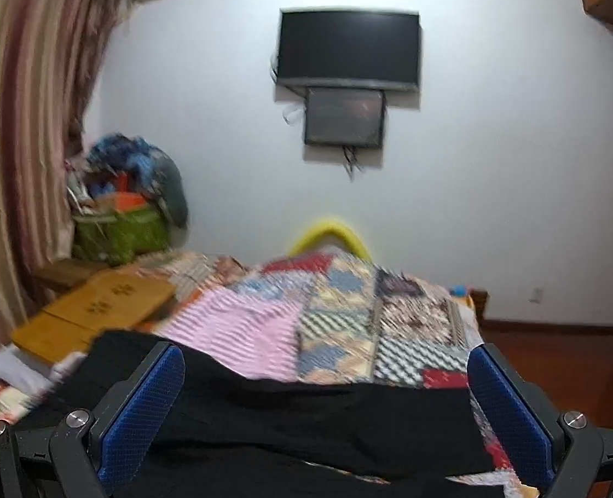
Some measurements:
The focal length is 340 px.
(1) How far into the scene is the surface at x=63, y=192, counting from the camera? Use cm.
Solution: 159.6 centimeters
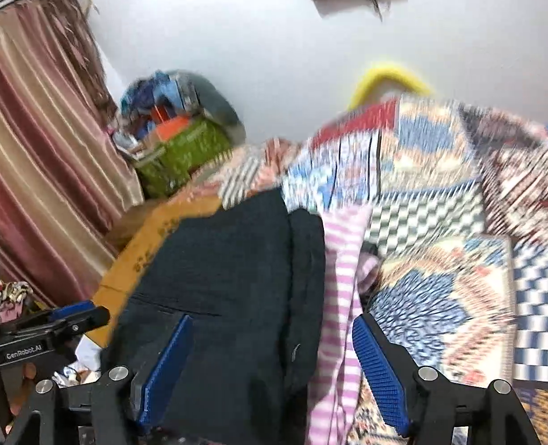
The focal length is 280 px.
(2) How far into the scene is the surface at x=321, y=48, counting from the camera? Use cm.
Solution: 112.8 centimeters
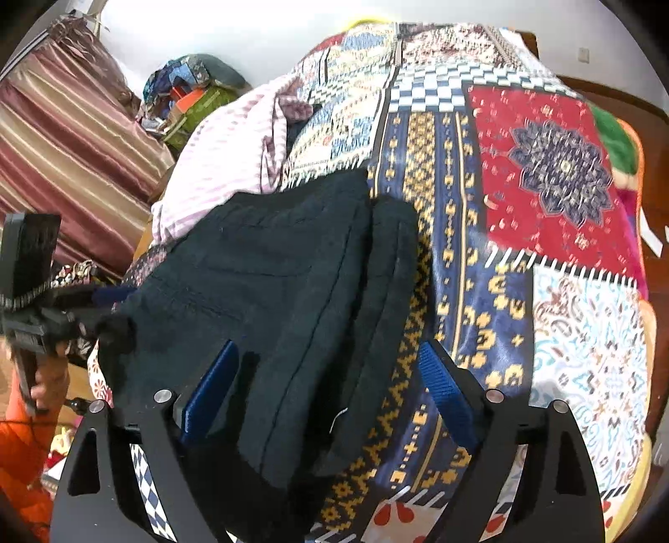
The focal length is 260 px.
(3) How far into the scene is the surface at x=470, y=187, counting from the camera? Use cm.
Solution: 16.7 centimeters
